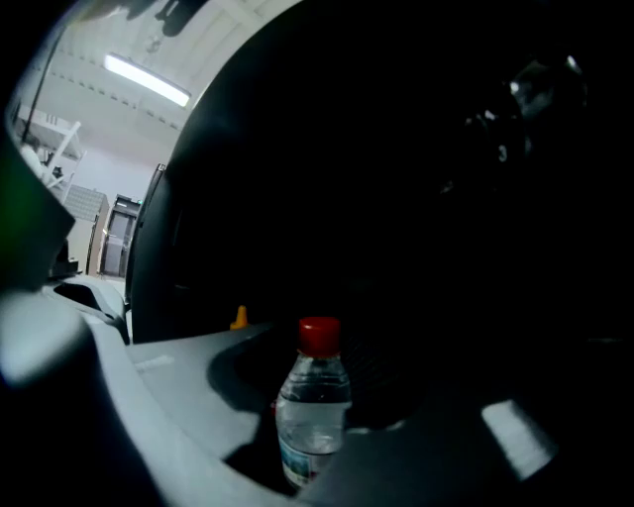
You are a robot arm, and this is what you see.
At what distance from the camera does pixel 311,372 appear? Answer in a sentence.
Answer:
From the lens, pixel 311,372 is about 0.080 m away.
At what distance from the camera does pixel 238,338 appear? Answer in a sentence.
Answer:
From the lens, pixel 238,338 is about 0.066 m away.
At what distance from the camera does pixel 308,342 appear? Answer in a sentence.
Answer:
From the lens, pixel 308,342 is about 0.086 m away.
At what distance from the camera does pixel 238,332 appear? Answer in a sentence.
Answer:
From the lens, pixel 238,332 is about 0.073 m away.
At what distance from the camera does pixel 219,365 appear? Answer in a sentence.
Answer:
From the lens, pixel 219,365 is about 0.045 m away.
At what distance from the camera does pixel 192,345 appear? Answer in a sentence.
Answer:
From the lens, pixel 192,345 is about 0.047 m away.
